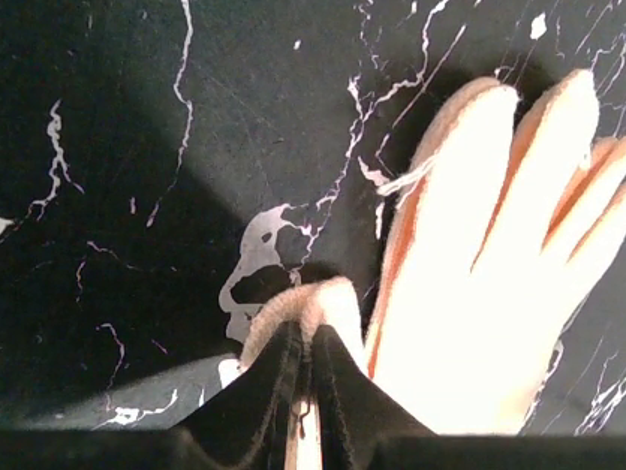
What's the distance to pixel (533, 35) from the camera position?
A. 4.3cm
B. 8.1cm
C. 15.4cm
C.
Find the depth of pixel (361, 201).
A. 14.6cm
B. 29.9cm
A.
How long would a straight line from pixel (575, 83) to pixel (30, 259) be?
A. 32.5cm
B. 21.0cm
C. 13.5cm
C.
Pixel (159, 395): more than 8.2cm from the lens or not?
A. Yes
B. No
A.
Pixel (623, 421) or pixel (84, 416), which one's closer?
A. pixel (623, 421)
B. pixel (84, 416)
B.
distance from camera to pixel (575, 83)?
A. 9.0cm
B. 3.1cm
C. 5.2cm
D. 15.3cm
D.
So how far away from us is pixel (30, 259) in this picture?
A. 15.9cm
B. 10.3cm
B.
